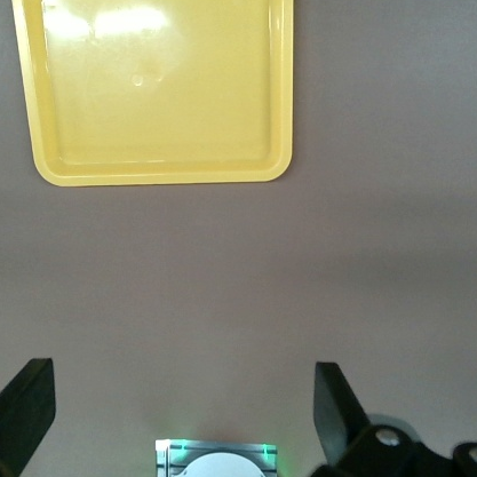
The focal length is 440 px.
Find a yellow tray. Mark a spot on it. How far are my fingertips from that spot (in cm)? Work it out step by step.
Where the fingertips would meet: at (188, 370), depth ~ 16.4 cm
Yellow tray: at (158, 70), depth ~ 56.8 cm
Forward = object depth - fingertip depth = 56.8 - 16.4 = 40.4 cm
Right of the fingertips ~ -6.6 cm
Down from the fingertips ~ -23.8 cm
Straight-line distance = sqrt(forward**2 + right**2 + down**2) = sqrt(40.4**2 + (-6.6)**2 + (-23.8)**2) = 47.4 cm
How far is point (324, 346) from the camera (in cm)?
65.8
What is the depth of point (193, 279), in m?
0.640
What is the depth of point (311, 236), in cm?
61.5
